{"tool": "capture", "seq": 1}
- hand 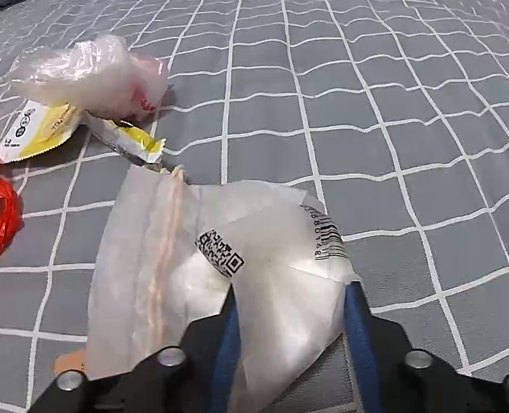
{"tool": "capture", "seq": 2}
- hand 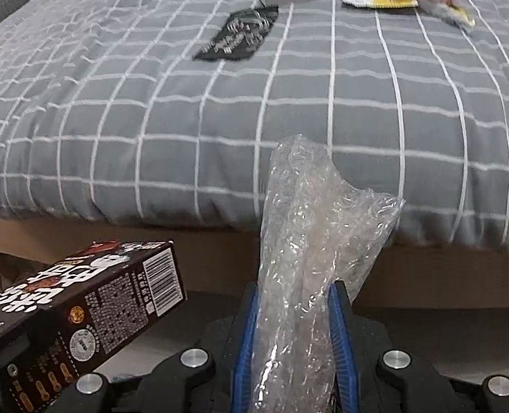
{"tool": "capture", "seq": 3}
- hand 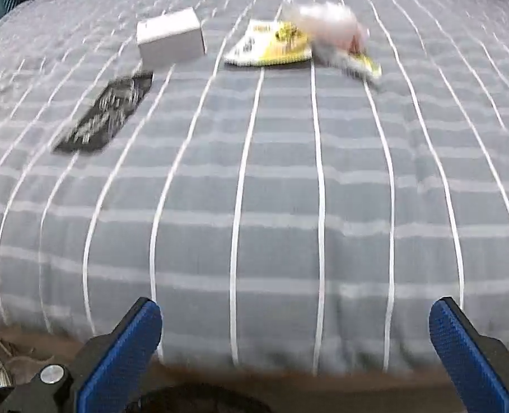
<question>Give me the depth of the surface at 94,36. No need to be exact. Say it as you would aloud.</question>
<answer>forty-six centimetres</answer>
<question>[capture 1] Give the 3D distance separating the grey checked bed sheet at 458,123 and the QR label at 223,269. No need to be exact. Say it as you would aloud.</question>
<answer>nineteen centimetres</answer>
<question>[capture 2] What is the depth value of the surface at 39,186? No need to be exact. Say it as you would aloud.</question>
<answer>twenty-nine centimetres</answer>
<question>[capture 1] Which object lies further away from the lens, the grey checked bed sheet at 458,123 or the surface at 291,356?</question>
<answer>the grey checked bed sheet at 458,123</answer>
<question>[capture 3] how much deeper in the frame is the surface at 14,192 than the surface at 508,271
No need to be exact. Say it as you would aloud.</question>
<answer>six centimetres</answer>
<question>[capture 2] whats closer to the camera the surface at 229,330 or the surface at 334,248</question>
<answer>the surface at 229,330</answer>
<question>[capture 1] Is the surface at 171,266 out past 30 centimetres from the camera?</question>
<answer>no</answer>
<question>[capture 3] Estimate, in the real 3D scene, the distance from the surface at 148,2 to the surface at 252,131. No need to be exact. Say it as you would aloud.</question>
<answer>fifty-one centimetres</answer>
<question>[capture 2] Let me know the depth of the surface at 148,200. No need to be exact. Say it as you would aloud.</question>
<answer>twenty-six centimetres</answer>
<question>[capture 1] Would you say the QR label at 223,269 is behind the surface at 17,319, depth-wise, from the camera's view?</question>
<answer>no</answer>
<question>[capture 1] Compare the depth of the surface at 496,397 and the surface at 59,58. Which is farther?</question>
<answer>the surface at 59,58</answer>
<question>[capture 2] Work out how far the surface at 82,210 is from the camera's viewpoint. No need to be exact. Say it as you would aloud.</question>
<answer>twenty-nine centimetres</answer>
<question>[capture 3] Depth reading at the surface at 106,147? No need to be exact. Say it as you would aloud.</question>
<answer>twenty-seven centimetres</answer>
